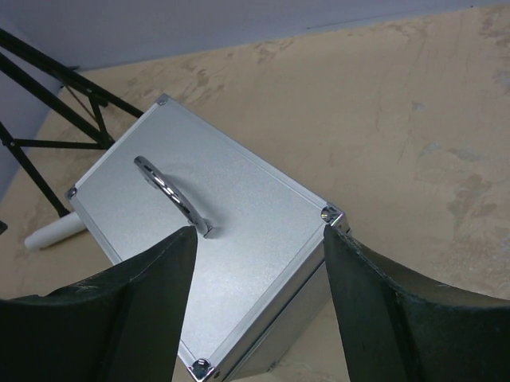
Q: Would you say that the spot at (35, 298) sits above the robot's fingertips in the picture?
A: no
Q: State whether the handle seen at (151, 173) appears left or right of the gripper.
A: left
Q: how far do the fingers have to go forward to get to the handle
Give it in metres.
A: approximately 0.083 metres
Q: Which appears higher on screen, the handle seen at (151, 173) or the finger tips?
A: the handle seen at (151, 173)
